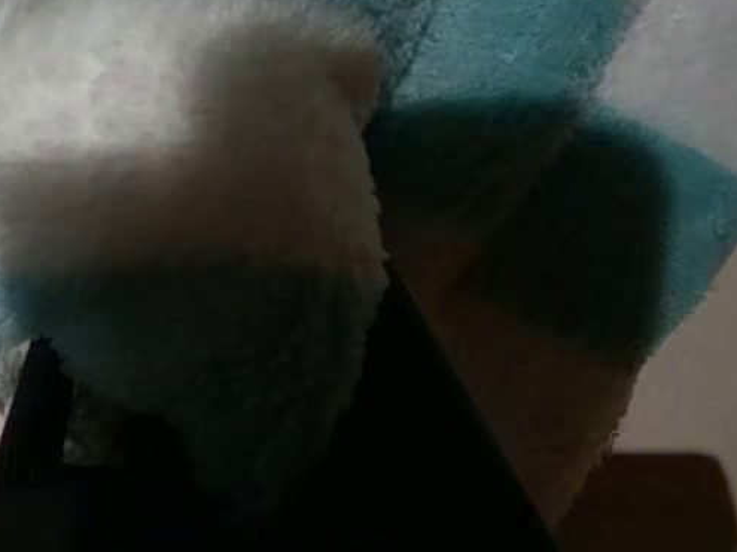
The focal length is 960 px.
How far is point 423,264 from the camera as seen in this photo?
13.1 cm

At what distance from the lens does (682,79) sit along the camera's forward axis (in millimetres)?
138

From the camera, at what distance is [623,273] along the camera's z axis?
0.470ft

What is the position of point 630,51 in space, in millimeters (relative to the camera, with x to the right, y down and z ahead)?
(33, -29, 134)

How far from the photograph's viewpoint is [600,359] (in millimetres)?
146

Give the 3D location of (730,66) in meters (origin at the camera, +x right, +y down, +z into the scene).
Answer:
(0.046, -0.028, 0.139)

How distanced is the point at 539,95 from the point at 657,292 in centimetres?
3.6

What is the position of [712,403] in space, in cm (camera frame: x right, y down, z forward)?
(5.2, 2.0, 16.8)

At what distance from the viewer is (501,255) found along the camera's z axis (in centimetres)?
13.9

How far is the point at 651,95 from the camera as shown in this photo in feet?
0.450

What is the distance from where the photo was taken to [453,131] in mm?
125

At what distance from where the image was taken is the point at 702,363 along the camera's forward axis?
167 millimetres

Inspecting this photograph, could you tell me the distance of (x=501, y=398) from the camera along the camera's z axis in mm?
143
